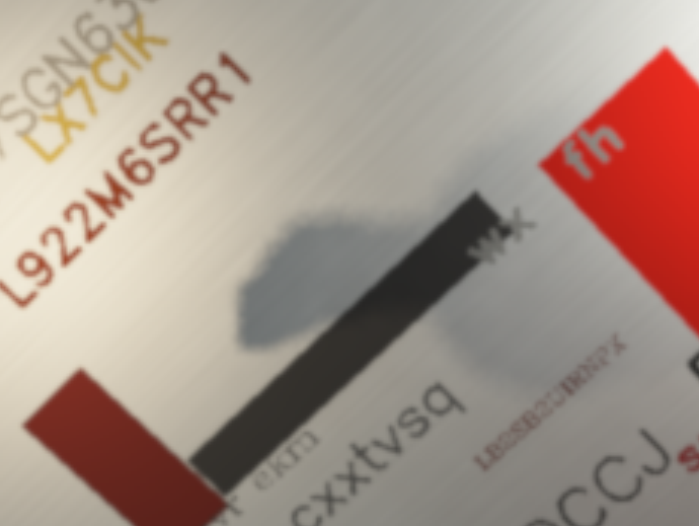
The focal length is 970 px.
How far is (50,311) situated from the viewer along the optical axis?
0.232m

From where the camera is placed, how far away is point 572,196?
236 mm

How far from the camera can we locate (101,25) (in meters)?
0.217

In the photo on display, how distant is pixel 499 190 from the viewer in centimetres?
23.4

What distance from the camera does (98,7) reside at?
0.216 meters

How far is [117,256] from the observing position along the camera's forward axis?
231 millimetres
